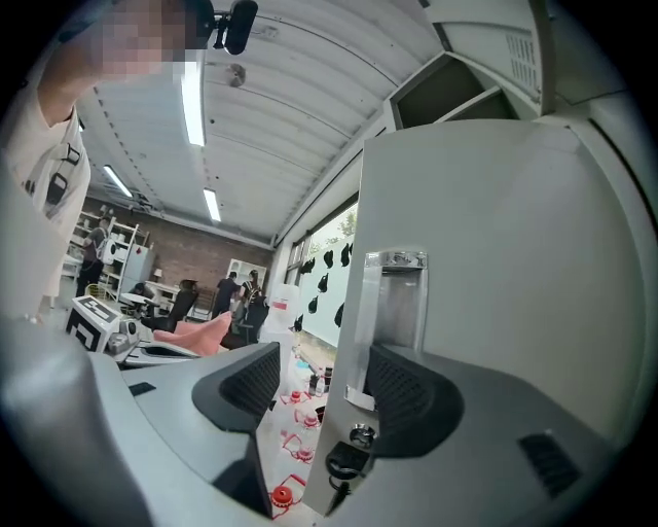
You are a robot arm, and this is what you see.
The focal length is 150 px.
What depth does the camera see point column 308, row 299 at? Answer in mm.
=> 2315 millimeters or so.
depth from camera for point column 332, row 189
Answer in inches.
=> Roughly 73.6 inches.
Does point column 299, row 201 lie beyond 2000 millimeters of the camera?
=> yep
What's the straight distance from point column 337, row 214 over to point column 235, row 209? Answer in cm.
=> Somewhere around 245.0 centimeters.
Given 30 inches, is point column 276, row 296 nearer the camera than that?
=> nope
